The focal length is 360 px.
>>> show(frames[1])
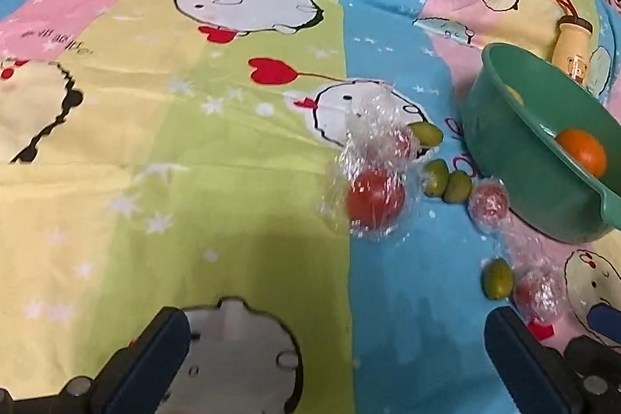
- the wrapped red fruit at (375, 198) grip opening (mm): 32
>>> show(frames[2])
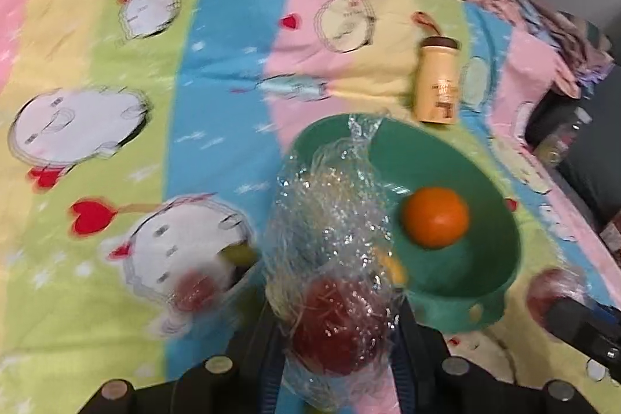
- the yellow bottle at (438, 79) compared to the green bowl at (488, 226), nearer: green bowl
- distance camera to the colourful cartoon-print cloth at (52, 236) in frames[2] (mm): 205
